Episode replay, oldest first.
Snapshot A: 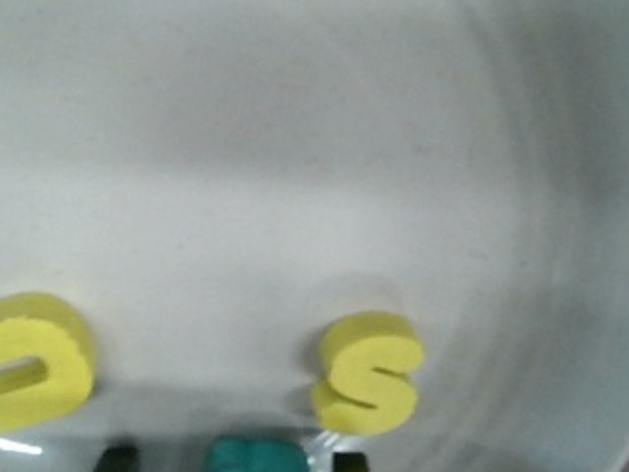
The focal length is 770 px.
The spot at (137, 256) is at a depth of 137 mm.
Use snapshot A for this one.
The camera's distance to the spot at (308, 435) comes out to 160 mm.
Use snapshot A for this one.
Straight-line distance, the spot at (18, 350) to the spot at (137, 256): 26 mm.
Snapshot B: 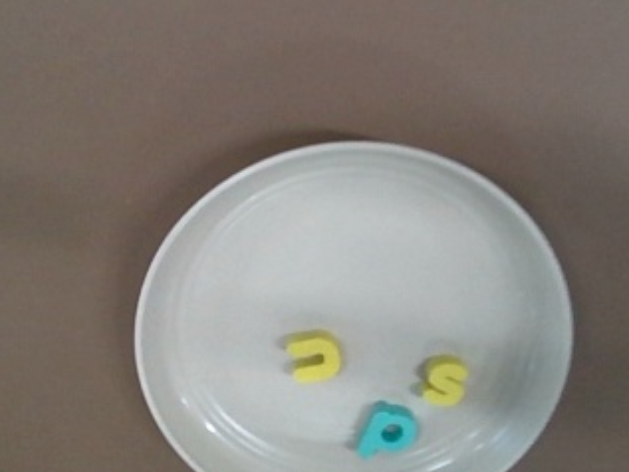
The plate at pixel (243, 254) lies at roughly 355 mm from the camera.
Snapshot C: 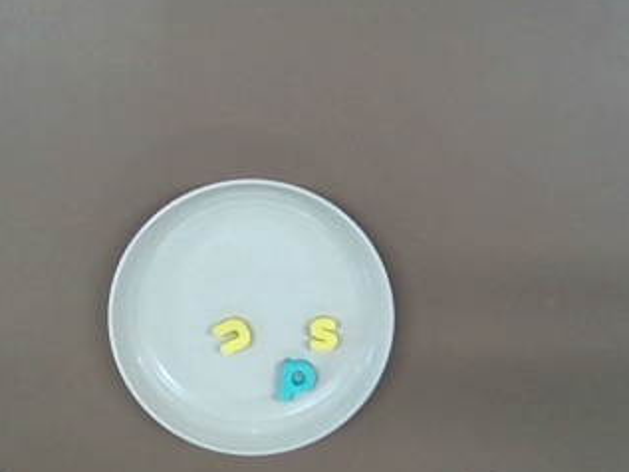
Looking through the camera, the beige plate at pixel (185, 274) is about 544 mm away.
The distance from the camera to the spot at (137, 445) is 570 mm.
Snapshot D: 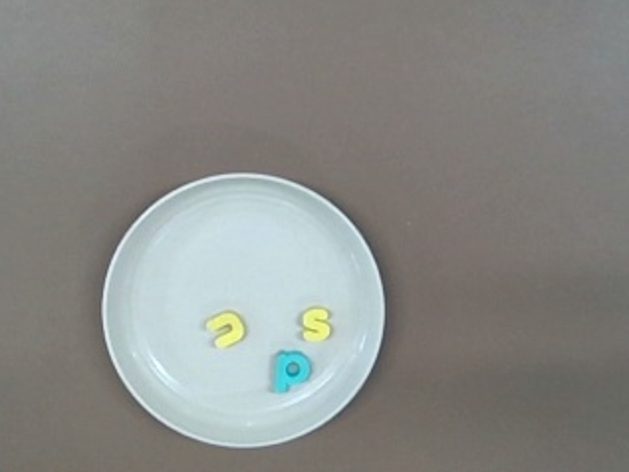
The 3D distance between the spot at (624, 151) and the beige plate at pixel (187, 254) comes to 321 mm.
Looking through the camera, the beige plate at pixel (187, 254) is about 549 mm away.
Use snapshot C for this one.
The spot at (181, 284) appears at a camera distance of 545 mm.
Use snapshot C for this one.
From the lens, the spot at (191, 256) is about 541 mm away.
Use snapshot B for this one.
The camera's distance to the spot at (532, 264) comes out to 344 mm.
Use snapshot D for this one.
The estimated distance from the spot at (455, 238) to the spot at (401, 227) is 40 mm.
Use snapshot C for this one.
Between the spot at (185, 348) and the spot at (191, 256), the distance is 67 mm.
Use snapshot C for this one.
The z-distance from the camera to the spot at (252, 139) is 533 mm.
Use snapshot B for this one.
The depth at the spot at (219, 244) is 351 mm.
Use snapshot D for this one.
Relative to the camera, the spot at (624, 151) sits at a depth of 553 mm.
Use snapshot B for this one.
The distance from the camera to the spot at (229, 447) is 387 mm.
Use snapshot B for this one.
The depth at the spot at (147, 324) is 350 mm.
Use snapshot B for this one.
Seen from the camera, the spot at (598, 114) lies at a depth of 336 mm.
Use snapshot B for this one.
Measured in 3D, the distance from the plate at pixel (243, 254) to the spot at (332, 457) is 119 mm.
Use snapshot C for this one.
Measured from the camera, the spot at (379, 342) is 541 mm away.
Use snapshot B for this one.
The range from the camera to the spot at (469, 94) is 333 mm.
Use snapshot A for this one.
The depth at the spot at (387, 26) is 124 mm.
